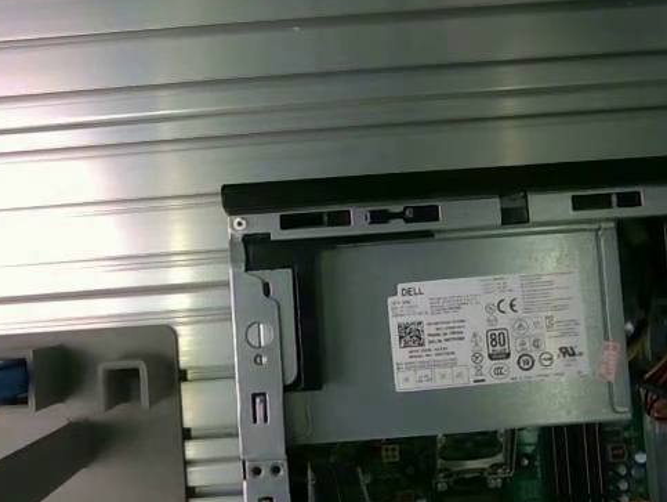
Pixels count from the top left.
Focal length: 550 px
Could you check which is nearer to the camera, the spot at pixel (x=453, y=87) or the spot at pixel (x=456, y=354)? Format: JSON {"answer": "spot at pixel (x=456, y=354)"}
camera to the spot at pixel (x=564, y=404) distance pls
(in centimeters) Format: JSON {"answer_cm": 21.8}
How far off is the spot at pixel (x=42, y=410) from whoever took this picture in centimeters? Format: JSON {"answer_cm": 34.7}
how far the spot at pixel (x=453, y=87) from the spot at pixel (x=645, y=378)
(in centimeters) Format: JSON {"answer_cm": 22.3}
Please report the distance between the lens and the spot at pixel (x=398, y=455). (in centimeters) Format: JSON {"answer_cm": 34.6}
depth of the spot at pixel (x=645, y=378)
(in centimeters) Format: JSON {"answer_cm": 33.3}
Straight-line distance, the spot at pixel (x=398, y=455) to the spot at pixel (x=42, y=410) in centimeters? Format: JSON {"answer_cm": 23.8}
